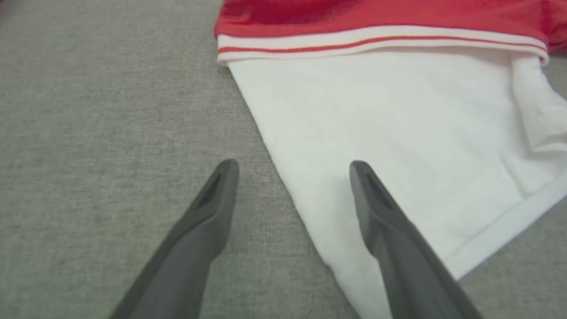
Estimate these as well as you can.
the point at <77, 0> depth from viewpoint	21.1 centimeters
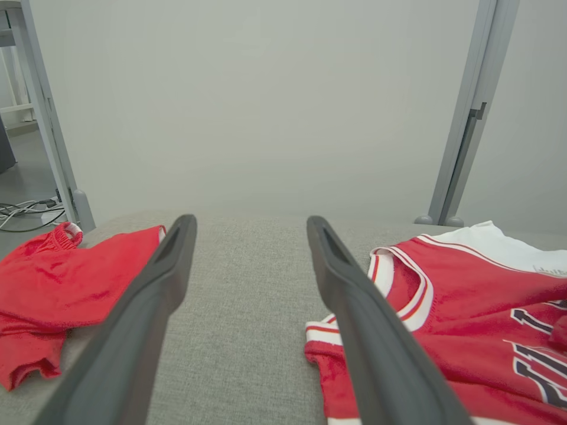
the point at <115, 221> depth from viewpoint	45.7 centimeters
